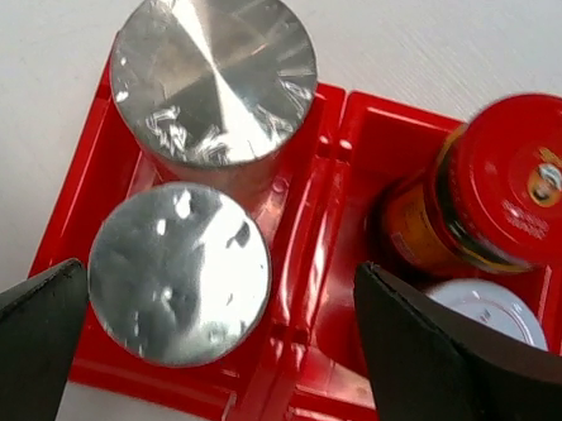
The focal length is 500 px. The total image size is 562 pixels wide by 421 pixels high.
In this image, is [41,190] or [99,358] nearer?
[99,358]

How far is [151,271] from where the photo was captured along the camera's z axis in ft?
0.466

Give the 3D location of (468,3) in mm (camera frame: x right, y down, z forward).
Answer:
(130, -144, 356)

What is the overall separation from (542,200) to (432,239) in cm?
5.2

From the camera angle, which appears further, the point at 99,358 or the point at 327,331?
the point at 327,331

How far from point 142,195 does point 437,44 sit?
0.884ft

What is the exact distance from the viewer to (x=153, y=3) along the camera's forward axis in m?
0.161

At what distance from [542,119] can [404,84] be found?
0.159 m

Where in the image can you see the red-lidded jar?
(529, 176)

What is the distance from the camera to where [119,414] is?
27.9cm

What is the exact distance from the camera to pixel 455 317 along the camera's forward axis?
0.102 metres

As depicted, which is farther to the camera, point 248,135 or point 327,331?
point 327,331

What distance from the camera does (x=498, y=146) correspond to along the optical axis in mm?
185

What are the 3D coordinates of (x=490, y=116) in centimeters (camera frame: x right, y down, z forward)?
(7.7, -3.4, 18.8)

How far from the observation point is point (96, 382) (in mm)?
242

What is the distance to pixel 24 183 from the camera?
298 millimetres

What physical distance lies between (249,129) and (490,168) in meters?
0.090

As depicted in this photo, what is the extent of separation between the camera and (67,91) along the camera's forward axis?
0.313 m
